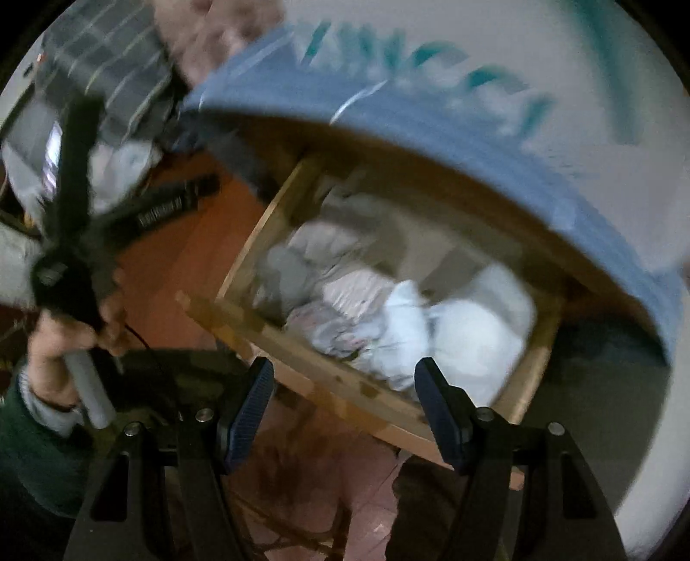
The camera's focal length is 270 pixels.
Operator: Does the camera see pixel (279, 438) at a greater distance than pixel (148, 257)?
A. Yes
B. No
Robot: B
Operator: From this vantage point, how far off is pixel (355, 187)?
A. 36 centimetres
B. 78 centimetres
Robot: A
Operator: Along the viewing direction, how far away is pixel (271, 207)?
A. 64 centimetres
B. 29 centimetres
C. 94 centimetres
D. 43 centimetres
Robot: B
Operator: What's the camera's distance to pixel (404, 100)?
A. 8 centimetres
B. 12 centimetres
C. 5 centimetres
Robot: B
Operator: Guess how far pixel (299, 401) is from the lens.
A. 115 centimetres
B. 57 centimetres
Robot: B
